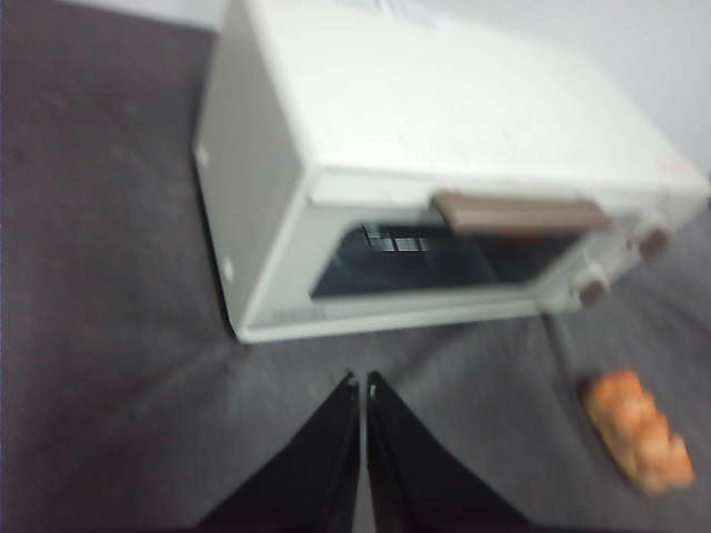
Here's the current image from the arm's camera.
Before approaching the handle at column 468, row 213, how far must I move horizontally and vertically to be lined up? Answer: Shift it 5.8 cm to the right and 0.2 cm up.
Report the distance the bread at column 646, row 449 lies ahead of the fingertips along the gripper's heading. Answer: Still 23.9 cm.
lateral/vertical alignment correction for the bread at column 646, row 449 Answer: Needs 24.3 cm to the right and 22.8 cm down to point at the bread at column 646, row 449.
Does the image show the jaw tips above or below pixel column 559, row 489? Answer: The jaw tips appear above pixel column 559, row 489 in the image.
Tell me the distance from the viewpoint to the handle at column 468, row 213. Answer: Estimated at 27.8 cm.
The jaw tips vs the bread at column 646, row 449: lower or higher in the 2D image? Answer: In the 2D image, the jaw tips appear higher than the bread at column 646, row 449.
